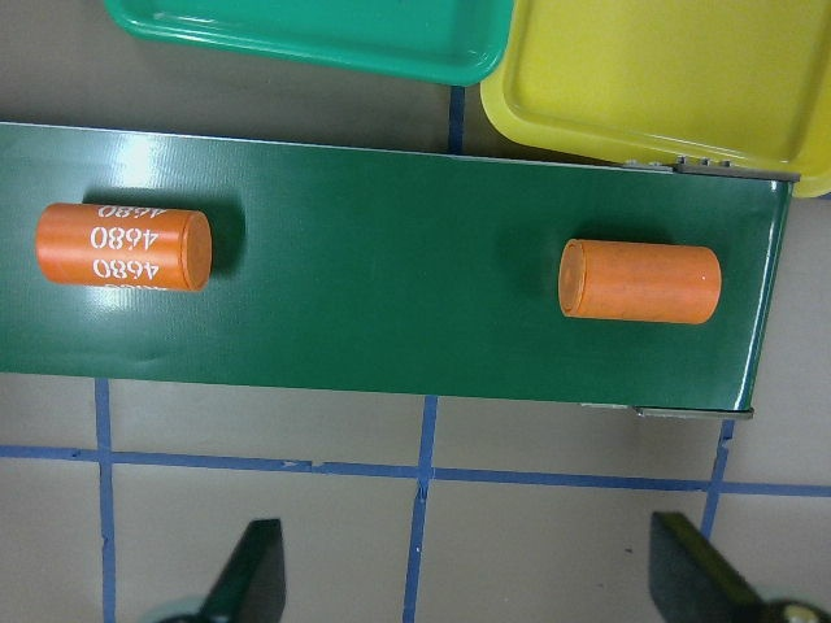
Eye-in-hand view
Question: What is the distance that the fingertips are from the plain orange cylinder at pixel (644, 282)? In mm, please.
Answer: 227

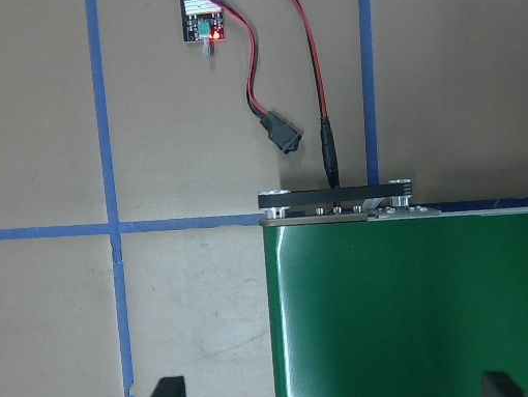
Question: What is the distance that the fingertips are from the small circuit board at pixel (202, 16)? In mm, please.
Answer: 350

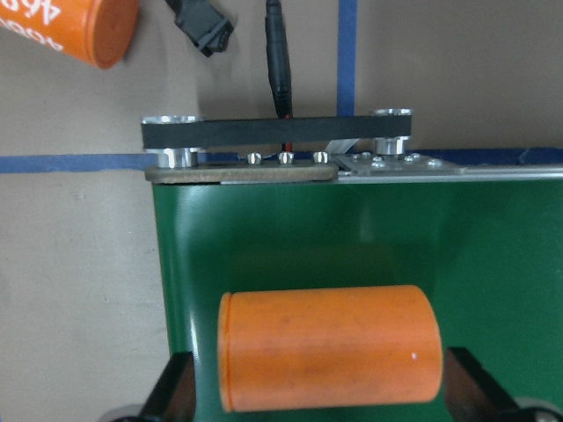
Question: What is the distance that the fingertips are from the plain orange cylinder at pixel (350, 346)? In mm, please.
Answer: 16

